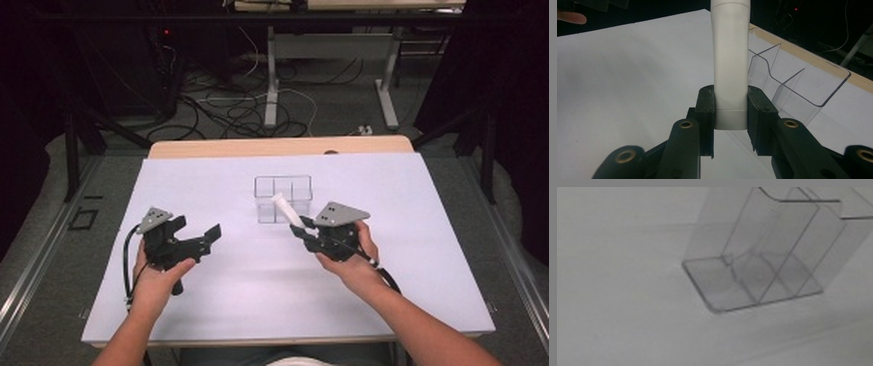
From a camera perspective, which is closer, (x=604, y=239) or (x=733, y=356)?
(x=733, y=356)

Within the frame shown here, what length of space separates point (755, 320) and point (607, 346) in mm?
116

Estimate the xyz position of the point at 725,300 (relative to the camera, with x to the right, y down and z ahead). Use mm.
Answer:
(7, 18, 278)

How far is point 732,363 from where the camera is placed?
24.9 centimetres

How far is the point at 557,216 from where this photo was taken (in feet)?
0.982

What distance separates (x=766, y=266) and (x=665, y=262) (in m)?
0.087

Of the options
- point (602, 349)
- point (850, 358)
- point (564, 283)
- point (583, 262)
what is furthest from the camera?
point (850, 358)

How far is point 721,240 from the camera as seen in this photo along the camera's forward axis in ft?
0.834

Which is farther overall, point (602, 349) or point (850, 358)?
point (850, 358)

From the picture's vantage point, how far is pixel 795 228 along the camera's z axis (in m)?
0.241

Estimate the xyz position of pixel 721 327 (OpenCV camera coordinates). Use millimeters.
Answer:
(5, 37, 270)

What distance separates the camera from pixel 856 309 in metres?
0.346

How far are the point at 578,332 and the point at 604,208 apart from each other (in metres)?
0.141

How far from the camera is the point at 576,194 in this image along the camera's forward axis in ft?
1.080

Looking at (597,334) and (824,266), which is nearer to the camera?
(597,334)

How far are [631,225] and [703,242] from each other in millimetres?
82

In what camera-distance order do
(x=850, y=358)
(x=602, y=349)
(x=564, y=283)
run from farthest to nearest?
(x=850, y=358), (x=564, y=283), (x=602, y=349)

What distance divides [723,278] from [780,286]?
56 mm

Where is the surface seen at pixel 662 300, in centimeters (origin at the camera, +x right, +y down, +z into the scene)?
(-3.9, 1.7, 27.0)

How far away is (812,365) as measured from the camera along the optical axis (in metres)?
0.274

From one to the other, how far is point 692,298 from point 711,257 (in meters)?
0.037

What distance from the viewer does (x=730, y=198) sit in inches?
9.52

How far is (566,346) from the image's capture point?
21.6 cm
